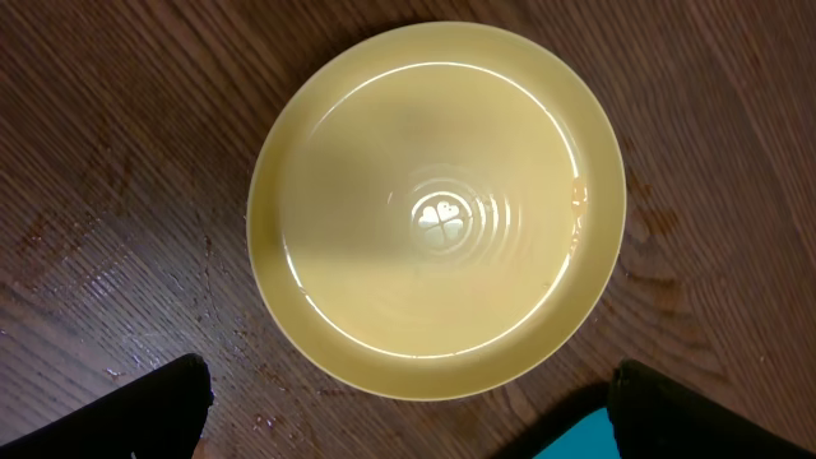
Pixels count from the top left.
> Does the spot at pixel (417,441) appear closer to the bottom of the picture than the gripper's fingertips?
yes
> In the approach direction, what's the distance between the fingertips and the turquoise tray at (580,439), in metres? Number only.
0.117
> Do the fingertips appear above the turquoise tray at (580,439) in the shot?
yes
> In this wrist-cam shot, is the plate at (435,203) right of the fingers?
yes
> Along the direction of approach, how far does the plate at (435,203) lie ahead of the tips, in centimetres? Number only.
13.4
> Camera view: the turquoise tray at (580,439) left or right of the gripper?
right
